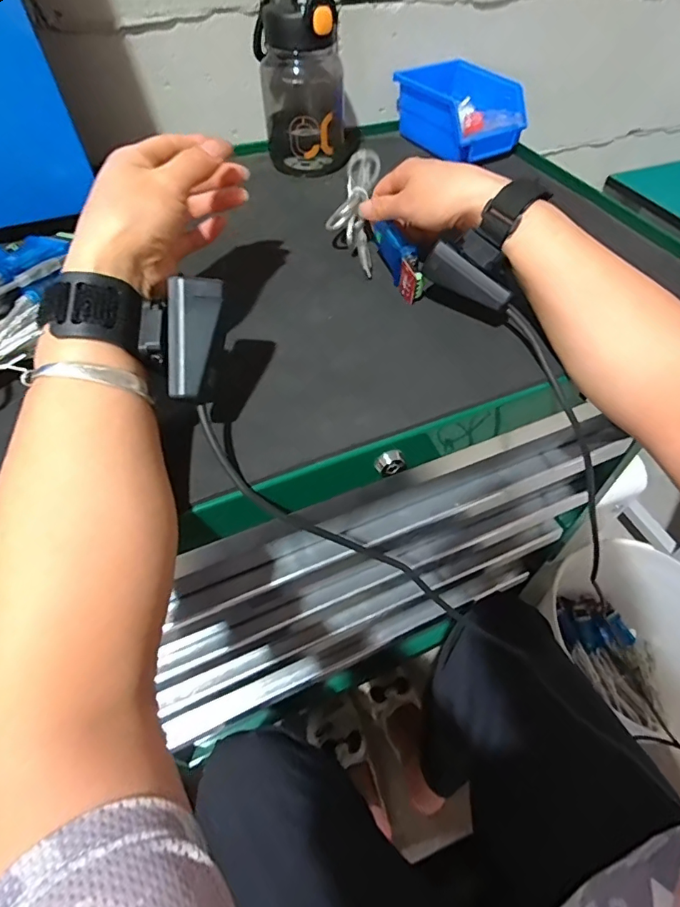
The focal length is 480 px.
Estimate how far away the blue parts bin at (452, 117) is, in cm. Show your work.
Opposite edges: (397, 110), (527, 110)
True size ~ 16.0 cm
Size in pixels = 527 - 397 = 130 px
Distance = focal length * true size / size in pixels = 480 * 16.0 / 130 = 59.1 cm
